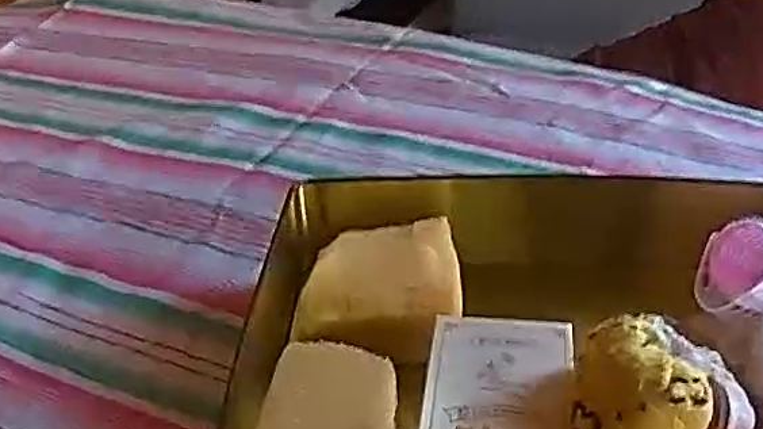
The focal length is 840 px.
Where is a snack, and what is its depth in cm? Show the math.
Location: (376, 288)
Opposite edges: (312, 267), (462, 299)
Size in the image = √((462 - 312)² + (299 - 267)²) = 153 px
True size ≈ 6.9 cm
Distance from the camera = focal length · true size / size in the image = 840 · 6.9 / 153 = 37.9 cm
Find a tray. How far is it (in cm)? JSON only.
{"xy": [549, 245], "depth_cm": 40.4}
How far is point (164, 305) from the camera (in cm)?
38.9
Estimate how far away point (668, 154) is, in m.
0.496
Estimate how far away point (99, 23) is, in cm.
65.6
